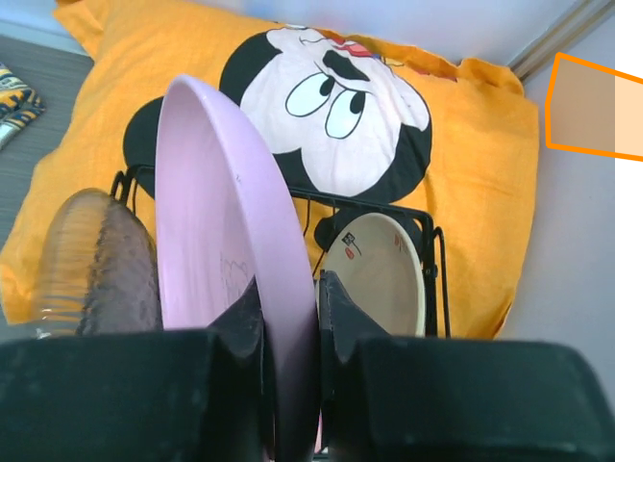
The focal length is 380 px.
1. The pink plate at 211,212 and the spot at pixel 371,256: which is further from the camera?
the spot at pixel 371,256
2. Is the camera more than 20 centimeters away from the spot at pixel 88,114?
yes
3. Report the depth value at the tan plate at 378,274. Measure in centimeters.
about 29.1 centimeters
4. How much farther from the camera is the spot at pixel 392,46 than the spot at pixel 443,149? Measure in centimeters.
about 8.4 centimeters
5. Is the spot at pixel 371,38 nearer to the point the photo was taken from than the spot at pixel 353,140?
no
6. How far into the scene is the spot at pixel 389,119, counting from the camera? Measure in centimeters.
about 46.1 centimeters
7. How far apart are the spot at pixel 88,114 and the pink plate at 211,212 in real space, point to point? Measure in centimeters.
about 30.2 centimeters
